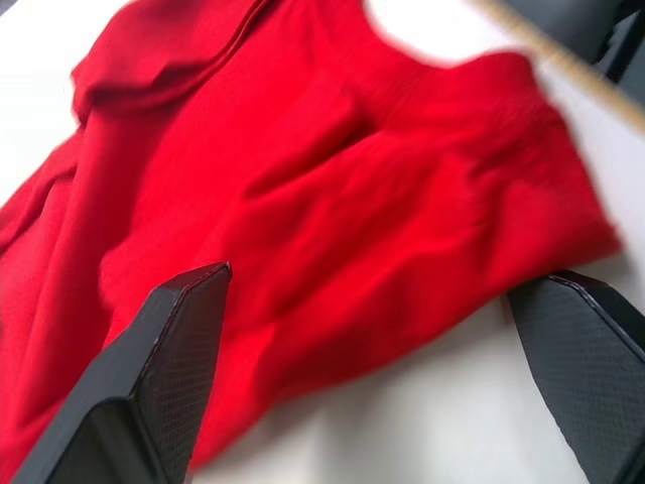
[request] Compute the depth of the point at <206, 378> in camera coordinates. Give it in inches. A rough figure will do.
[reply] 3 inches.
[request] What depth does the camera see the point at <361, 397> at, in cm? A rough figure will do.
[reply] 11 centimetres.
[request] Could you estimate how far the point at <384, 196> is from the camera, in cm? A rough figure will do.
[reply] 11 centimetres.
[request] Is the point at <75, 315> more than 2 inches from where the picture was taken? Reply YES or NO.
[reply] YES.
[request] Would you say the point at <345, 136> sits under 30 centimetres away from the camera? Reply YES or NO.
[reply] YES.
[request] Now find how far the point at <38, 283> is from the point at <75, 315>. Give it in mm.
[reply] 35 millimetres.
